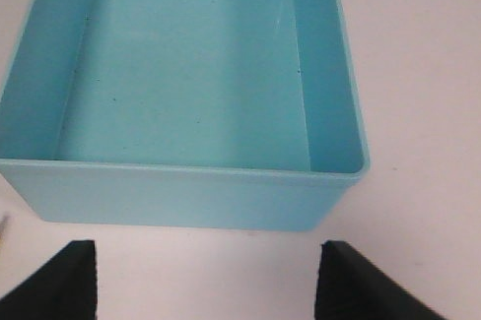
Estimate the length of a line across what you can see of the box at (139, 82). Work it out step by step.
Actual size ≈ 23.4 cm
Opposite edges: (6, 82), (353, 82)
Apparent size = 353 - 6 = 347 px
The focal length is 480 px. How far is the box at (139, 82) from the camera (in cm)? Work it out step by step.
Depth = focal length * actual size / apparent size = 480 * 23.4 / 347 = 32.4 cm
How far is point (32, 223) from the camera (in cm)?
38.0
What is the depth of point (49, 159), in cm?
40.0
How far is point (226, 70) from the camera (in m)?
0.462
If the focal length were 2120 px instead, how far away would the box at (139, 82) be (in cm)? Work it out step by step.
Depth = focal length * actual size / apparent size = 2120 * 23.4 / 347 = 143.0 cm
